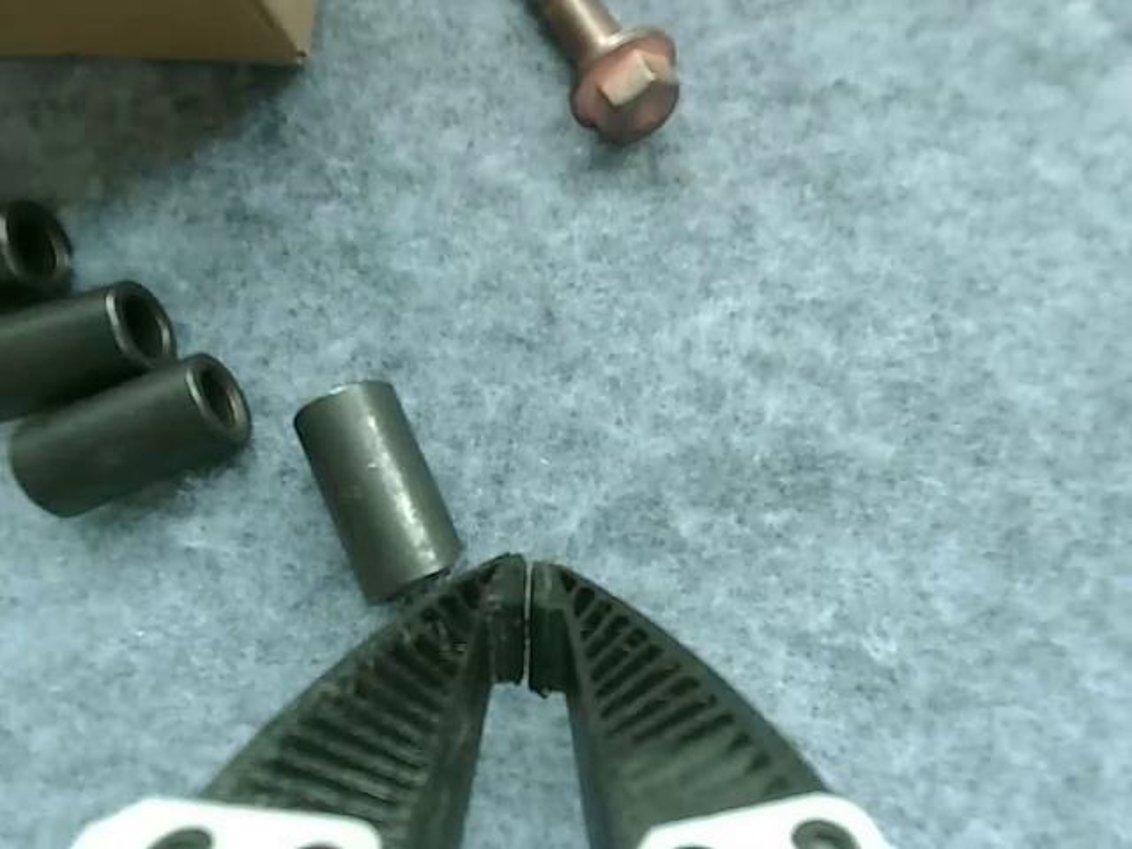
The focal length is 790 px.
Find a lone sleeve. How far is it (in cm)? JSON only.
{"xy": [375, 490], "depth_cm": 12.9}
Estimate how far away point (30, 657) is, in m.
0.14
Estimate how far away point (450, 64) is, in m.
0.15
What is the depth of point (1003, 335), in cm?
13.5
